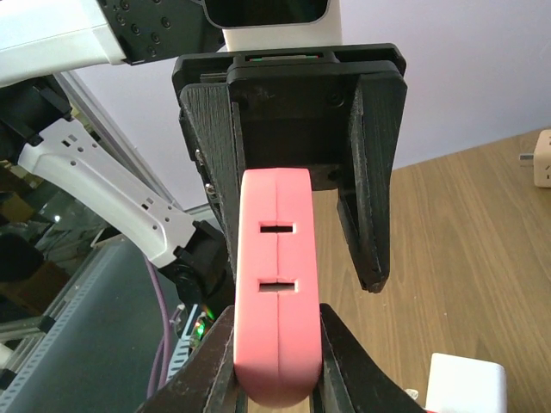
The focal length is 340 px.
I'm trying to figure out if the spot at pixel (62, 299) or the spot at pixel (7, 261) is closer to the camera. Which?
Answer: the spot at pixel (62, 299)
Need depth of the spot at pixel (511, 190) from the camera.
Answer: around 44.8 cm
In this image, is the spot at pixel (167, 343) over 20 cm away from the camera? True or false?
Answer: true
